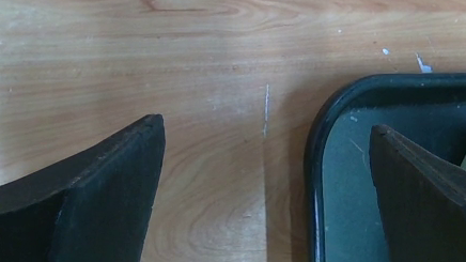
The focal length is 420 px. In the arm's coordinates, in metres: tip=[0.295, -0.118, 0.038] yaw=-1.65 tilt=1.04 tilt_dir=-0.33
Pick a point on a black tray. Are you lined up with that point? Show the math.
Black tray: at (439, 110)
Where the gripper would land if lowered straight down: (238, 127)
Offset right in the image ≈ 0.112 m
Offset up in the image ≈ 0.011 m
Image right, in the arm's axes = (cos(yaw), sin(yaw)) = (cos(-1.65), sin(-1.65)) = (-0.079, -0.997)
Image up, in the arm's axes = (-sin(yaw), cos(yaw)) = (0.997, -0.079)
Move = offset right · image right + offset up · image up = 0.112 · (-0.079, -0.997) + 0.011 · (0.997, -0.079) = (0.002, -0.113) m
Goal = tip + move = (0.295, -0.118) + (0.002, -0.113) = (0.297, -0.231) m
Distance to move = √(0.002² + (-0.113)²) = 0.113 m
Lined up (within 0.02 m)? 0.113 ≥ 0.02, so no
